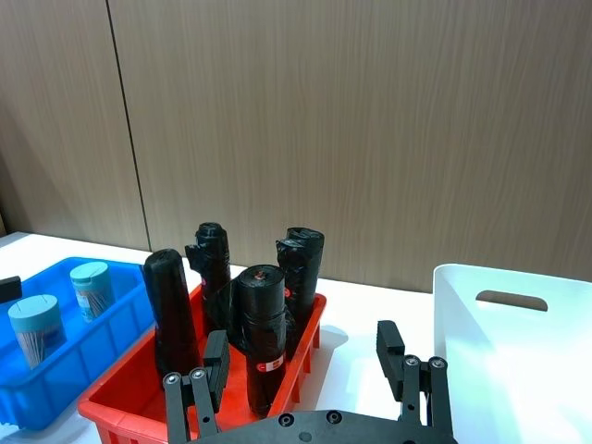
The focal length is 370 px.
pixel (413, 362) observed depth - 0.141 m
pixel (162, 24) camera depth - 0.582 m
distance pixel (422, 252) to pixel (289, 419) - 0.523 m
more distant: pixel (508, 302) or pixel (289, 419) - Pixel (508, 302)
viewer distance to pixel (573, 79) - 0.443 m
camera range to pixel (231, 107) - 0.597 m
